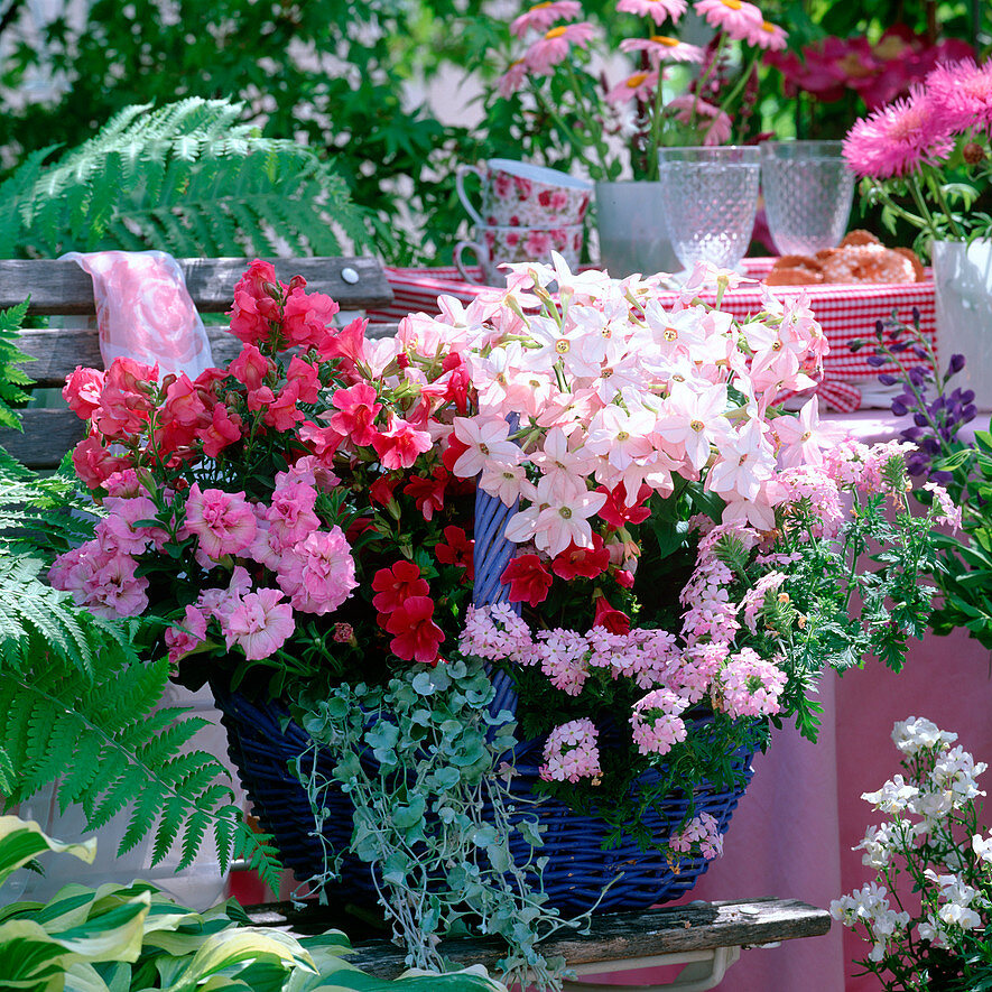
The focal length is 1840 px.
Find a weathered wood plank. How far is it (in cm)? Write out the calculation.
Pixel: (604, 933)
Opposite edges: (259, 923), (826, 923)
Apparent span = 826 − 259 = 567 px
True span ≈ 41.3 cm
Distance = focal length × true span / apparent span = 1840 × 41.3 / 567 = 134.0 cm
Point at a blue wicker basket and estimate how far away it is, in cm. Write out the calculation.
Pixel: (558, 825)
Opposite edges: (230, 740), (722, 832)
Apparent span = √((722 − 230)² + (832 − 740)²) = 501 px
True span ≈ 36.0 cm
Distance = focal length × true span / apparent span = 1840 × 36.0 / 501 = 132.2 cm
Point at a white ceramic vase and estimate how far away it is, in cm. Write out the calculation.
Pixel: (982, 315)
Opposite edges: (974, 240), (991, 409)
Apparent span = √((991 − 974)² + (409 − 240)²) = 170 px
True span ≈ 16.4 cm
Distance = focal length × true span / apparent span = 1840 × 16.4 / 170 = 177.5 cm
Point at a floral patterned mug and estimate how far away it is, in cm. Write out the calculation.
Pixel: (525, 195)
Opposite edges: (457, 187), (590, 201)
Apparent span = √((590 − 457)² + (201 − 187)²) = 134 px
True span ≈ 13.5 cm
Distance = focal length × true span / apparent span = 1840 × 13.5 / 134 = 185.4 cm
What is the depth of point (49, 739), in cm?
128.9
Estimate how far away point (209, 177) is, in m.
1.887
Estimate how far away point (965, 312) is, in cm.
177.7
